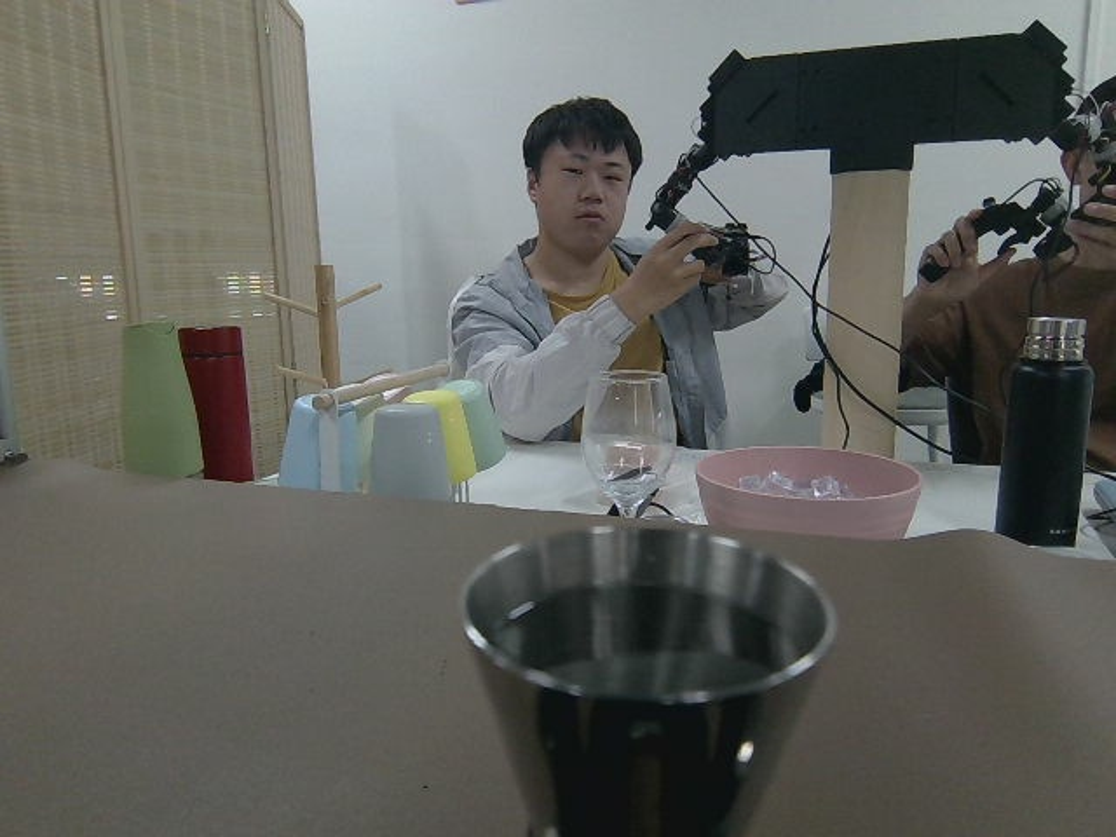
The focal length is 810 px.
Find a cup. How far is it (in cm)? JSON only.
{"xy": [649, 658], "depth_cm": 24.0}
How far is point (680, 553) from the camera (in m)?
0.263
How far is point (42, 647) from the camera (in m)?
0.394
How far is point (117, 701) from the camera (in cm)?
34.3
